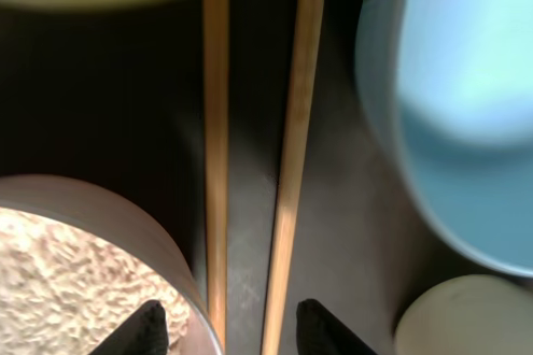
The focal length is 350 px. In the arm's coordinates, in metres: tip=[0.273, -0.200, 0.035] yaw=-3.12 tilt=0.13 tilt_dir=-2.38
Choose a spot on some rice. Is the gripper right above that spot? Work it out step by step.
Rice: pixel (25, 310)
Spot straight below the gripper: (214, 243)
Gap right in the image ≈ -0.067 m
Gap up in the image ≈ -0.018 m
Image right, in the arm's axes = (cos(yaw), sin(yaw)) = (cos(-3.12), sin(-3.12)) = (-1.000, -0.022)
Image up, in the arm's axes = (-sin(yaw), cos(yaw)) = (0.022, -1.000)
Move = gap right · image right + gap up · image up = -0.067 · (-1.000, -0.022) + (-0.018) · (0.022, -1.000) = (0.067, 0.019) m
Goal = tip + move = (0.273, -0.200) + (0.067, 0.019) = (0.340, -0.181) m
Length of the move = √(0.067² + 0.019²) = 0.070 m
Lined up (within 0.02 m)? 0.070 ≥ 0.02, so no
